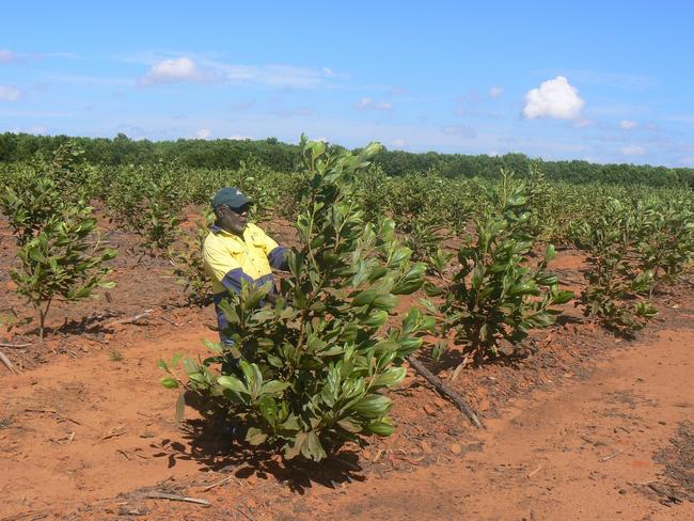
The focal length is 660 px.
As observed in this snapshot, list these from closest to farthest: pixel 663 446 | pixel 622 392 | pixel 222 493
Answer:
1. pixel 222 493
2. pixel 663 446
3. pixel 622 392

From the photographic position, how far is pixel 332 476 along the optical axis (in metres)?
3.96

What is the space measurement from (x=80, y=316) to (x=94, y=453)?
11.1 ft

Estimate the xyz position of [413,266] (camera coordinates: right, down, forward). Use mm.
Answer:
(380, 33, 3768)

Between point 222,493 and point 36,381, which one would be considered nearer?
point 222,493

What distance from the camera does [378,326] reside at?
11.9 feet

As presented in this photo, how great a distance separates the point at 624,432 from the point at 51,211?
572 centimetres

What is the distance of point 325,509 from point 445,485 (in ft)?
2.72

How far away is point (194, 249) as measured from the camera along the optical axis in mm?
8266

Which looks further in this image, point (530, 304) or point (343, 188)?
point (530, 304)

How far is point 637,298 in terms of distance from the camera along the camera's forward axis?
9570 mm

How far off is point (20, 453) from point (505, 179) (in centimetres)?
447

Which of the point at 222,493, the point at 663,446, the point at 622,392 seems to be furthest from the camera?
the point at 622,392

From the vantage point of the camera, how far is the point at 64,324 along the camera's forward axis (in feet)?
21.9

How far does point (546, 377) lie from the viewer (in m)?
6.06

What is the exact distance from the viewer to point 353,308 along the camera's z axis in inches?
144

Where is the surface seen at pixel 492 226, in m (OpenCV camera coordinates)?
(1.21, -0.28, 5.51)

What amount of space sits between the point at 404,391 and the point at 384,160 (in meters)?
45.5

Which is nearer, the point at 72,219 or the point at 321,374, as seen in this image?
the point at 321,374

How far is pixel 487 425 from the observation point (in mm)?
5012

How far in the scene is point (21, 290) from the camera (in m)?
6.02

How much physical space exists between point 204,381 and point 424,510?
4.71ft

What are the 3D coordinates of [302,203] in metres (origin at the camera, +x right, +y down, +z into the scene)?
(-0.25, -0.32, 3.74)
